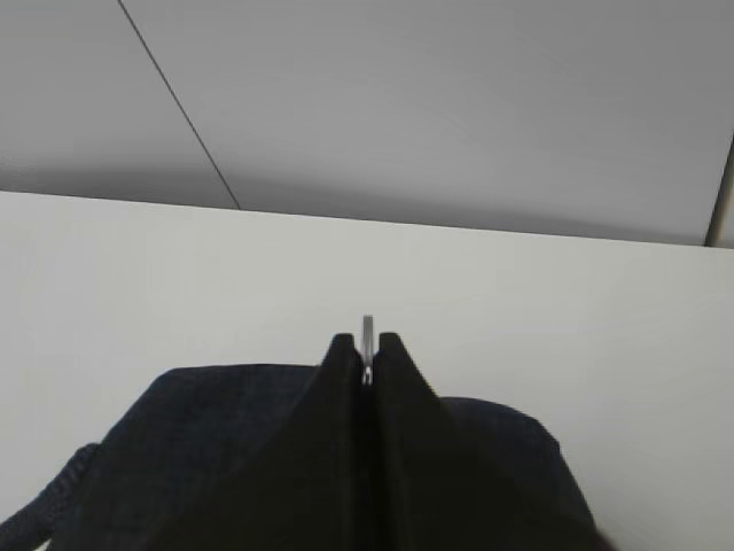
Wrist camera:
1. From this vantage point, how far off is the surface at column 679, row 141?
39.1 centimeters
2. Given the surface at column 428, row 425 and the surface at column 379, row 238, return the one closer to the camera.
the surface at column 428, row 425
3. Is it the surface at column 216, row 165 or the surface at column 465, row 237 that's closer to the camera?
the surface at column 465, row 237
4. which one is more distant the surface at column 344, row 256 or the surface at column 516, row 18
the surface at column 344, row 256
5. I'd like to know the distance between the surface at column 465, row 237 and the surface at column 679, row 141.
16.4 centimeters
